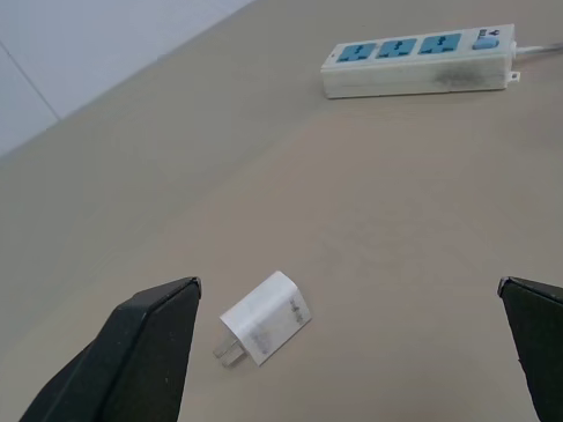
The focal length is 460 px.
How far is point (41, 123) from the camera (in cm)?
60.1
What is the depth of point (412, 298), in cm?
26.6
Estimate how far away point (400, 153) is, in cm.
35.9
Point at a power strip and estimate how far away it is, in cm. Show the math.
Pixel: (473, 58)
Edge pixels: (323, 77), (514, 55)
Span in the image = √((514 - 323)² + (77 - 55)²) = 192 px
True span ≈ 16.2 cm
Distance from the camera = focal length · true span / span in the image = 460 · 16.2 / 192 = 38.8 cm
